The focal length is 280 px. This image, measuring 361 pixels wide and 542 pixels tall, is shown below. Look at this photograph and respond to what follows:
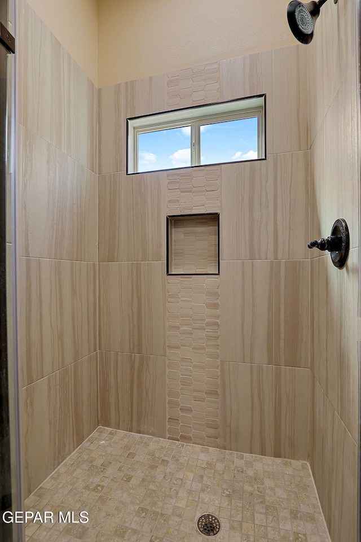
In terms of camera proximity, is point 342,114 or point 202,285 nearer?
point 342,114

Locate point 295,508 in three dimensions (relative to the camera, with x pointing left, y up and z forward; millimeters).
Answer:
(-494, -1015, 1190)

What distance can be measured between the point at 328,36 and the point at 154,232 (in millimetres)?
1177

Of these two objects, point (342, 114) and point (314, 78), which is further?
point (314, 78)

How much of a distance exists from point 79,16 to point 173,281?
1.72m

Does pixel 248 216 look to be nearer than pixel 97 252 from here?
Yes

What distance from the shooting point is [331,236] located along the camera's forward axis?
3.15ft

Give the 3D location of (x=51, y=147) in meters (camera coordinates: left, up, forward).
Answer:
(0.66, 0.63, 1.43)

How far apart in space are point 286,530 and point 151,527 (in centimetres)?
53

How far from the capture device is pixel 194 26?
170 centimetres

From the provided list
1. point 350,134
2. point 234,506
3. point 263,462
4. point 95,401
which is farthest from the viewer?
point 95,401

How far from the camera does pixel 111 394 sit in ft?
5.92

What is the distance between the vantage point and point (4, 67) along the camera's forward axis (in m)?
0.74

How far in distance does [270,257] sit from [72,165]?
123 centimetres

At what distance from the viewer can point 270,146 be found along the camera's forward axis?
1522 mm

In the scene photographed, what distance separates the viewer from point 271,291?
1525mm

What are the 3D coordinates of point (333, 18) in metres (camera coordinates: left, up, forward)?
(-0.56, 0.92, 1.01)

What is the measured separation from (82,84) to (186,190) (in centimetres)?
90

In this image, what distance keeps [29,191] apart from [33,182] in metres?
0.06

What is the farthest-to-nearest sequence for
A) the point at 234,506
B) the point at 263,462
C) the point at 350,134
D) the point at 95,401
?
the point at 95,401
the point at 263,462
the point at 234,506
the point at 350,134

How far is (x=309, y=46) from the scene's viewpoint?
1.43 metres

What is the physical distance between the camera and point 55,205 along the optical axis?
146cm

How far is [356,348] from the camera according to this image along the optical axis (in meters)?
0.80
